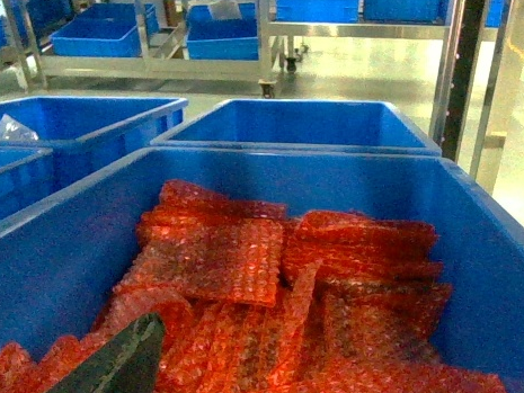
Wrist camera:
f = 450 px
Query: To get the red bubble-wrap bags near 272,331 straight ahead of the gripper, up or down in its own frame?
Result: Down.
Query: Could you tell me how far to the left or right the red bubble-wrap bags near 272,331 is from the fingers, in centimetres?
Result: Left: 3.4 centimetres.
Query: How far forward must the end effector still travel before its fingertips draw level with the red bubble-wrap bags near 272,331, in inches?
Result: 6.8 inches.
